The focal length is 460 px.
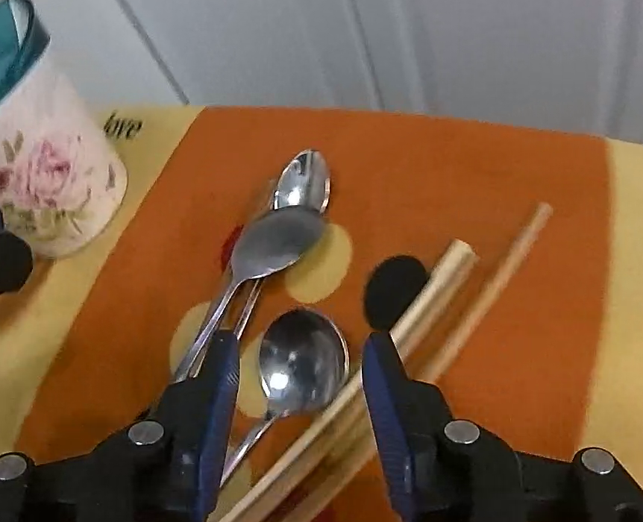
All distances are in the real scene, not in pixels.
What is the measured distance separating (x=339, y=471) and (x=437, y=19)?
0.56 m

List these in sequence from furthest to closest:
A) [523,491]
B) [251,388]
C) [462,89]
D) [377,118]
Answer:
[462,89] → [377,118] → [251,388] → [523,491]

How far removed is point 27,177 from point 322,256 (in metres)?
0.17

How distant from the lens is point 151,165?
292 millimetres

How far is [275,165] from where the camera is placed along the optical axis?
255 mm

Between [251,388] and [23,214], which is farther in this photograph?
[23,214]

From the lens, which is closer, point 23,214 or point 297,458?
point 297,458

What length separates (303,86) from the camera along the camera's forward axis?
761 mm

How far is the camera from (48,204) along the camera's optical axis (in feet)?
0.76

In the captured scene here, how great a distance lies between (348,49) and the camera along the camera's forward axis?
2.117 feet

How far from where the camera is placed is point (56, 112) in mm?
212

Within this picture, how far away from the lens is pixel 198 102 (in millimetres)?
927

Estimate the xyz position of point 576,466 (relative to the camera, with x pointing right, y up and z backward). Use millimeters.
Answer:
(48, -39, -71)

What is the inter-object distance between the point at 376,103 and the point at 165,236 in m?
0.57

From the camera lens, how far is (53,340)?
23.4cm

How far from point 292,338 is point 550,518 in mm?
121

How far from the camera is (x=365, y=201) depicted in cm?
22.3

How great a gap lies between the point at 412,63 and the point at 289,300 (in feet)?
1.76

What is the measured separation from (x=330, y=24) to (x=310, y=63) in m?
0.10

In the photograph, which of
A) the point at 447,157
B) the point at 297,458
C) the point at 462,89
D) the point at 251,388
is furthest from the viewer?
the point at 462,89

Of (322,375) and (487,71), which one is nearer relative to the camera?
(322,375)

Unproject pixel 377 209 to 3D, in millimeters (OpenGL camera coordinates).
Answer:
(27, 25, -219)

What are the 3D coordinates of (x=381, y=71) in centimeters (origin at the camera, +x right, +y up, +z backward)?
(9.6, 28.9, -66.1)
